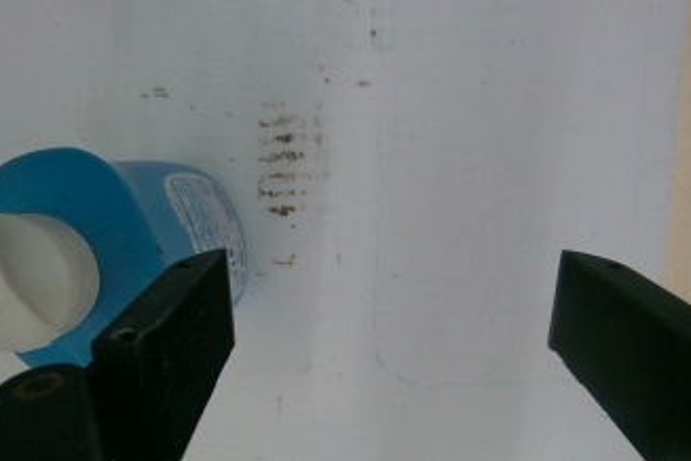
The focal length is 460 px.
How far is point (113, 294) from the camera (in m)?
0.131
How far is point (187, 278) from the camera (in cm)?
8.5
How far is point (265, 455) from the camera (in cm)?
31.1
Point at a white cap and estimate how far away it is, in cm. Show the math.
Pixel: (7, 269)
Endpoints: (5, 214), (5, 349)
Span in the image = 349 - 214 = 135 px
True span ~ 3.1 cm
Distance = focal length * true span / span in the image = 460 * 3.1 / 135 = 10.6 cm
